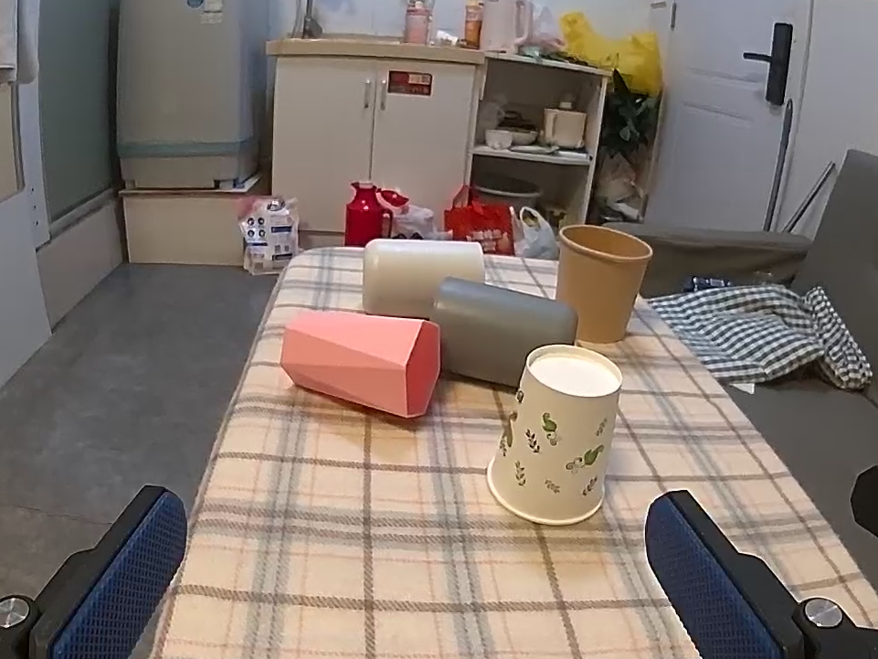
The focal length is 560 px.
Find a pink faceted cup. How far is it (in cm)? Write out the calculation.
Position in the image: (364, 363)
Edges: (355, 405), (366, 315)
Size in the image = √((366 − 355)² + (405 − 315)²) = 91 px
Real size ≈ 5.9 cm
Depth = focal length × real size / size in the image = 560 × 5.9 / 91 = 36.3 cm
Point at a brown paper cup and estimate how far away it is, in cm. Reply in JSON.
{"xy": [603, 281], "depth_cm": 47.3}
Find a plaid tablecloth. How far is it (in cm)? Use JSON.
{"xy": [435, 583], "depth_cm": 25.7}
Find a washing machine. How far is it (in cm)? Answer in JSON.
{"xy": [187, 75], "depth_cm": 165.0}
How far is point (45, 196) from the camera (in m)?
1.39
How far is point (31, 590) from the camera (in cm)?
68.9
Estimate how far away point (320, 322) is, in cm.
38.0
